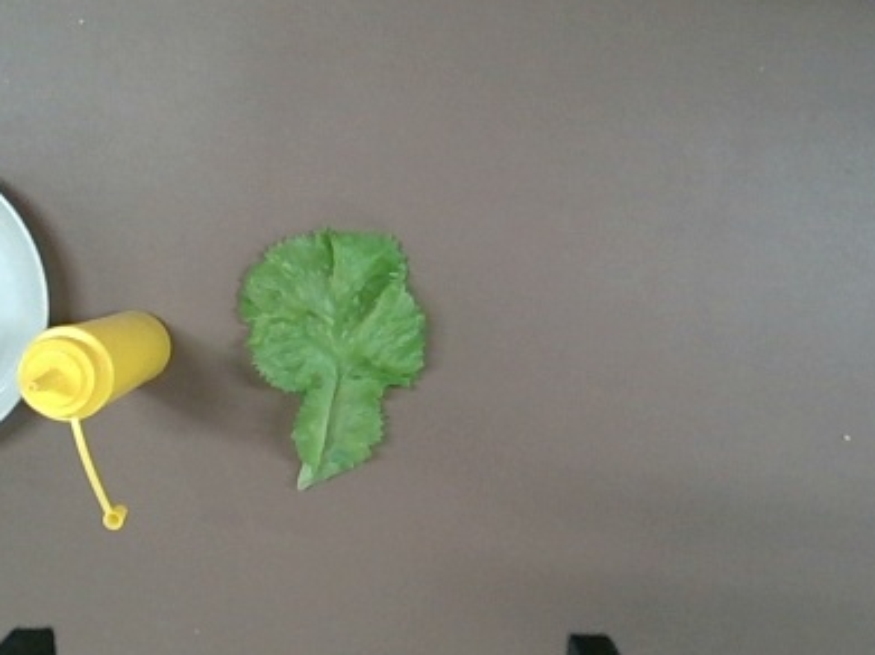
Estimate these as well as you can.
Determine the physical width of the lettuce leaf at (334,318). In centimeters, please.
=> Side to side, the width of the lettuce leaf at (334,318) is about 10.9 centimeters.
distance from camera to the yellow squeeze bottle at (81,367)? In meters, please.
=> The distance between the lens and the yellow squeeze bottle at (81,367) is 0.422 meters.
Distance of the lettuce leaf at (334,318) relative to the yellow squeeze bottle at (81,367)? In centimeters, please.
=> The real-world distance between the yellow squeeze bottle at (81,367) and the lettuce leaf at (334,318) is approximately 17.8 centimeters.
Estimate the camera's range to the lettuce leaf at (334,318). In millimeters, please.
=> The distance between the lens and the lettuce leaf at (334,318) is 554 millimeters.
